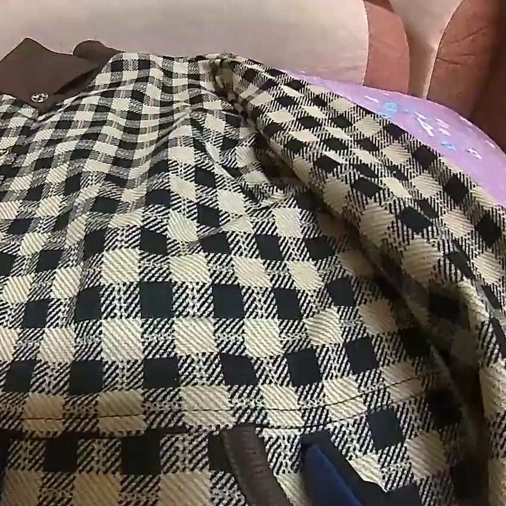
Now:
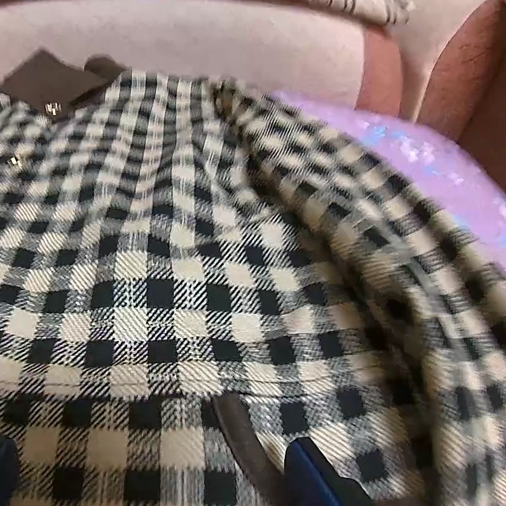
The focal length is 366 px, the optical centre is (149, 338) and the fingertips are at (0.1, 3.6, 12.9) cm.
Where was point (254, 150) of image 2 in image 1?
[261, 126]
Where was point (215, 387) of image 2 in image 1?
[225, 418]
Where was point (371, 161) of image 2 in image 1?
[391, 135]
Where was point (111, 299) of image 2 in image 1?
[98, 310]
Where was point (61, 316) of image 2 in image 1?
[42, 331]
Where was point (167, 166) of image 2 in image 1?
[163, 148]
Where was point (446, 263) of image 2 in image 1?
[484, 248]
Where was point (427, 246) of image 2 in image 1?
[462, 229]
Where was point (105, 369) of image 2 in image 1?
[92, 398]
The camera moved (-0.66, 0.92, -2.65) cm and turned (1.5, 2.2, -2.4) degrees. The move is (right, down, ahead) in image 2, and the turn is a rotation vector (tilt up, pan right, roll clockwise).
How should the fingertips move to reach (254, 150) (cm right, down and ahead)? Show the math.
Same point in image 1: (261, 126)
Lens distortion: too large to triangulate
Depth by eye ≈ 21.9 cm
Right of the camera ≈ 7.2 cm
Down from the camera ≈ -12.8 cm
Offset = (right, down, depth) - fingertips = (7.2, -12.8, 21.9) - (0.1, 3.6, 12.9) = (7.1, -16.4, 9.0) cm
If I closed now, would that point be between the fingertips? no
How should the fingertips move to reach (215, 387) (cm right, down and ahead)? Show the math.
Same point in image 1: (225, 418)
Lens distortion: small
With the camera's turn undone = (225, 418) rotated by (-1.5, -2.2, 2.4) degrees = (207, 430)
Shift in y = 430 - 387 = 43 px
Pixels from centre = 430 - 338 = 92 px
Depth = (focal length × move down - pixels from centre × move ahead) / shift = (366 × 0.92 - 92 × (-2.65)) / 43 = (336.72 - (-243.8)) / 43 = 580.52 / 43 = 13.5 cm
Right of the camera = (x - centre x) × depth / focal length = (215 - 149) × 13.5 / 366 = 2.4 cm
Down from the camera = (y - centre y) × depth / focal length = (387 - 338) × 13.5 / 366 = 1.8 cm
Offset = (right, down, depth) - fingertips = (2.4, 1.8, 13.5) - (0.1, 3.6, 12.9) = (2.3, -1.8, 0.6) cm
If I closed now, would that point be between the fingertips? maybe
